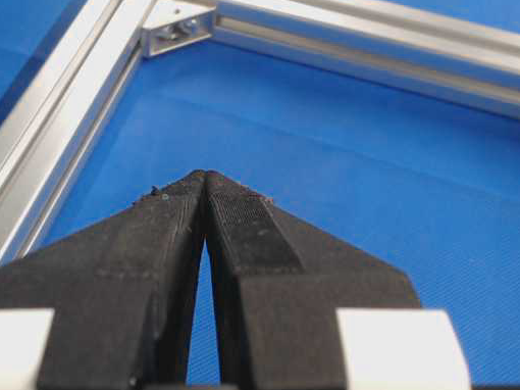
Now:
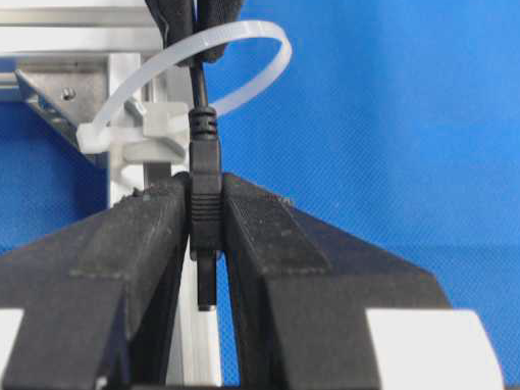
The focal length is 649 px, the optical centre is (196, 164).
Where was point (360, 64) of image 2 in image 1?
out of view
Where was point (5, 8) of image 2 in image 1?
out of view
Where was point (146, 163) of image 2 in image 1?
out of view
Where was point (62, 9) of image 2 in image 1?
out of view
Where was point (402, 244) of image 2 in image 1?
out of view
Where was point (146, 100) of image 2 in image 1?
out of view
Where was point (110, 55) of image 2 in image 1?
out of view
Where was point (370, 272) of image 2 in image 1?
on the gripper
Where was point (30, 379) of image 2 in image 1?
on the gripper
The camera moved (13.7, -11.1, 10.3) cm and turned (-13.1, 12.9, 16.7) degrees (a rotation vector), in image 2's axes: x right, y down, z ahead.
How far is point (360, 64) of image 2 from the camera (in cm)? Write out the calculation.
Match in image 1: out of view, so can't triangulate
Estimated depth ≈ 25.4 cm
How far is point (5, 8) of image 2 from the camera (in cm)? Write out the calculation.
Match in image 1: out of view, so can't triangulate
Estimated depth ≈ 21.5 cm
